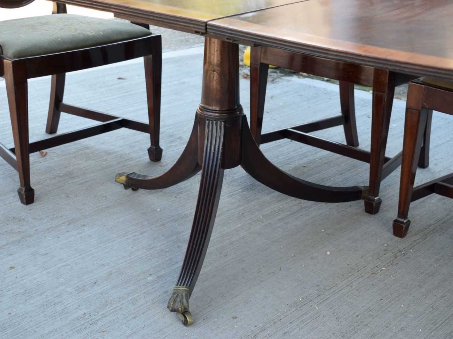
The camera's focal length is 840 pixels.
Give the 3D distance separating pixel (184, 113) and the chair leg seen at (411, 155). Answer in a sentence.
Pixel (184, 113) and the chair leg seen at (411, 155) sit about 116 cm from each other.
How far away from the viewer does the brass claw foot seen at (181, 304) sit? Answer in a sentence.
The camera depth at the brass claw foot seen at (181, 304) is 186 cm.
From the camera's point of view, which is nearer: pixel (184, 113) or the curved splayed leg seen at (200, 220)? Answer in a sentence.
Pixel (184, 113) and the curved splayed leg seen at (200, 220) differ in depth, and the closer of them is the curved splayed leg seen at (200, 220).
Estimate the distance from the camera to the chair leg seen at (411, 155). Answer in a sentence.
The distance from the camera to the chair leg seen at (411, 155) is 210 cm.
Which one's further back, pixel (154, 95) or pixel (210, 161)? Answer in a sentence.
Between pixel (154, 95) and pixel (210, 161), the one lying at greater depth is pixel (154, 95).
